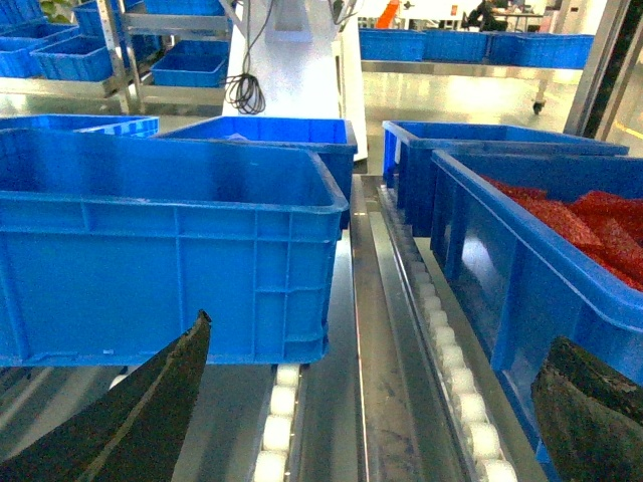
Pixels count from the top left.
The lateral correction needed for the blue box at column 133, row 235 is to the left.
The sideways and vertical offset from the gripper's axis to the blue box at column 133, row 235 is 16.7 cm to the left and 8.0 cm down.
